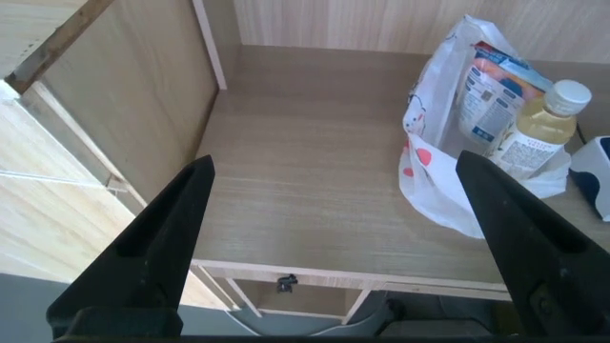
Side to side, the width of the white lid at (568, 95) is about 3.7 centimeters.
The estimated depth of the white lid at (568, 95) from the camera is 34.0 centimeters.
